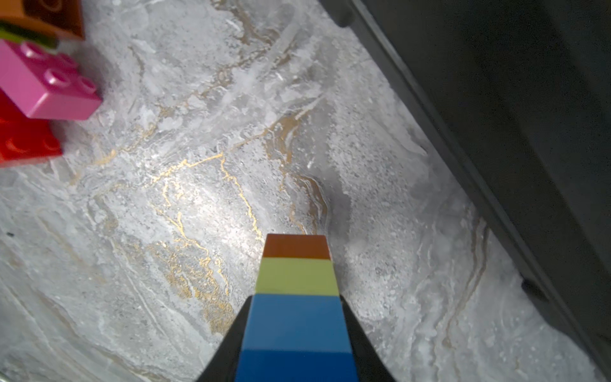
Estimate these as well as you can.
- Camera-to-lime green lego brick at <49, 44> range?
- The camera is 5.2 inches from the lime green lego brick at <49, 44>.
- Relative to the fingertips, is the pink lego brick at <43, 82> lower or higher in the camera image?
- In the camera image, the pink lego brick at <43, 82> appears higher than the fingertips.
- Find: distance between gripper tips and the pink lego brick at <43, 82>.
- I'd put it at 6.7 inches.
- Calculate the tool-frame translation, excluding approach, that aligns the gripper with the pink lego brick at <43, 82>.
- In gripper coordinates, pointing the fingers straight at the pink lego brick at <43, 82> calls for a shift of 5.3 inches to the left and 3.3 inches up.
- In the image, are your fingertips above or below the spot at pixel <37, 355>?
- In the image, the fingertips are above the spot at pixel <37, 355>.
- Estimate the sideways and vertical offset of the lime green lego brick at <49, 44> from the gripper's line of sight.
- You'd go 6.0 inches to the left and 4.0 inches up.
